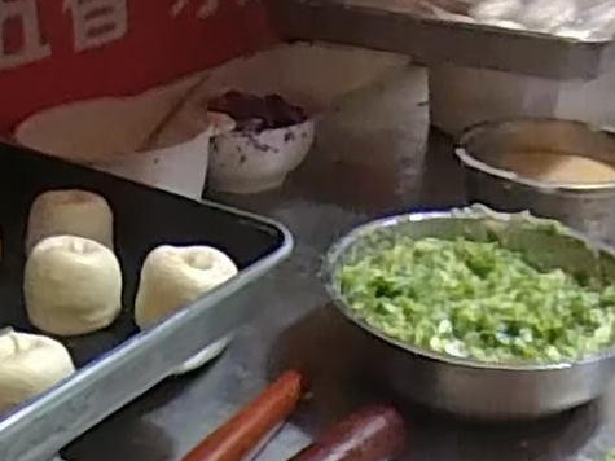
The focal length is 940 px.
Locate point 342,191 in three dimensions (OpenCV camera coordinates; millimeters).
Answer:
(39, -44, 1052)

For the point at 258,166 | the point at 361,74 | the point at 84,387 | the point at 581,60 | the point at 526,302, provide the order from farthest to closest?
1. the point at 361,74
2. the point at 258,166
3. the point at 581,60
4. the point at 526,302
5. the point at 84,387

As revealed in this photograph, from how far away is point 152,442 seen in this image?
25.41 inches

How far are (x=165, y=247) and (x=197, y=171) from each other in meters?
0.284

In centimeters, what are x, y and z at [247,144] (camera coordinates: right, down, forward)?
(-6.4, -9.3, 100.9)

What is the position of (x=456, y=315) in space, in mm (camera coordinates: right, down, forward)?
(106, 60, 683)

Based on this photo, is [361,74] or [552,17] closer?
[552,17]

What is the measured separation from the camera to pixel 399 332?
67.4 cm

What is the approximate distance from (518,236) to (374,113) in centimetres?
53.3

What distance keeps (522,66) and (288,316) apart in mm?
344

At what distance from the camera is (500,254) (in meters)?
0.804

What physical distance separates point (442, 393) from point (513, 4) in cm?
64.4

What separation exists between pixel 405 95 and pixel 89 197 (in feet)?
2.452

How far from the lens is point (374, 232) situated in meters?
0.789

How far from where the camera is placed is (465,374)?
628 mm

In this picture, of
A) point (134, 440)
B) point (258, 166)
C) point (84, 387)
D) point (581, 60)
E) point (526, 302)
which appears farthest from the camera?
point (258, 166)

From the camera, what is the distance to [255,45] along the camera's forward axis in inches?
46.66

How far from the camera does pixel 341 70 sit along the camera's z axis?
1252mm

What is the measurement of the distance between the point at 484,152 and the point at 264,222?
0.463 meters

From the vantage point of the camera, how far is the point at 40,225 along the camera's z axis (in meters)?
0.644

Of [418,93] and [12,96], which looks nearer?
[12,96]

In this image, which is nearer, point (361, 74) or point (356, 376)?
point (356, 376)

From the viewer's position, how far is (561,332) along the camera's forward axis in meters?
0.698
